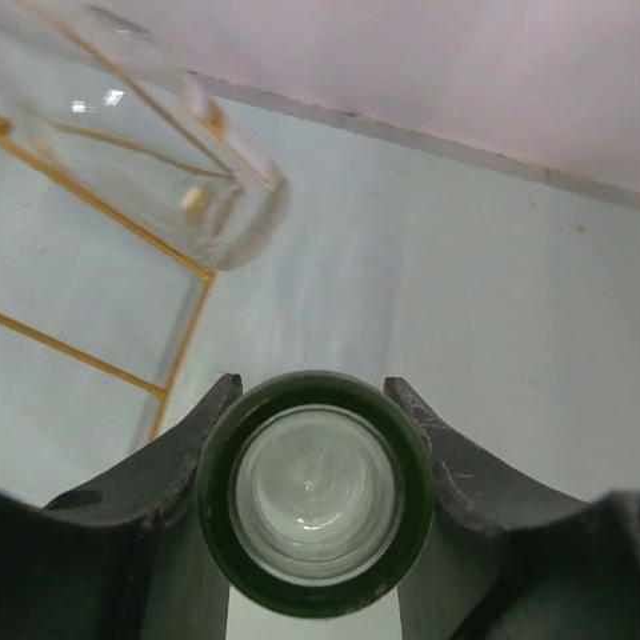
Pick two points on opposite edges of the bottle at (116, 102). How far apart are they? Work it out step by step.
Physical size ~ 8.5 cm
Endpoints: (53, 164), (166, 55)
Size in the image = sqrt((166 - 53)**2 + (164 - 55)**2) = 157 px
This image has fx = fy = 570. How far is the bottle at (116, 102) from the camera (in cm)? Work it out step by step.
Distance = focal length * physical size / size in the image = 570 * 8.5 / 157 = 30.9 cm
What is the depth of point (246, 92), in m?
0.49
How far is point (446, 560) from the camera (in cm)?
7.2
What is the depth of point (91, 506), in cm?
6.9
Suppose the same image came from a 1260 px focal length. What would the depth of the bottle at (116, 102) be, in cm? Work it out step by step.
Distance = focal length * physical size / size in the image = 1260 * 8.5 / 157 = 68.2 cm
